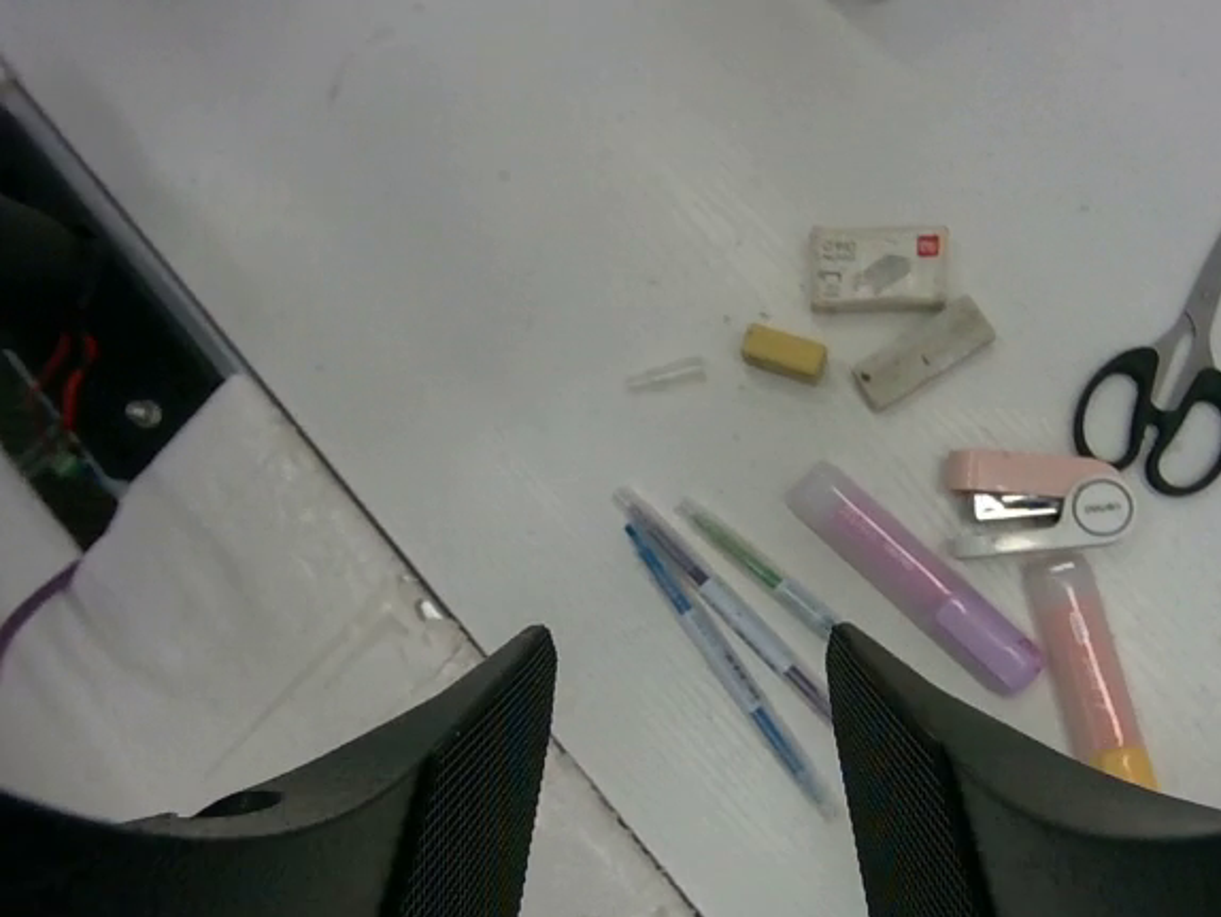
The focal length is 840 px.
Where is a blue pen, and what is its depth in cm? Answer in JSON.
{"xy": [696, 622], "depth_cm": 34.5}
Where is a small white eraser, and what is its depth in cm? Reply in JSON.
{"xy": [873, 267], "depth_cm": 32.9}
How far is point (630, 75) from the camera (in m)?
0.36
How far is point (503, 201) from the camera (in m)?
0.37
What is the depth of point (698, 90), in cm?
35.9
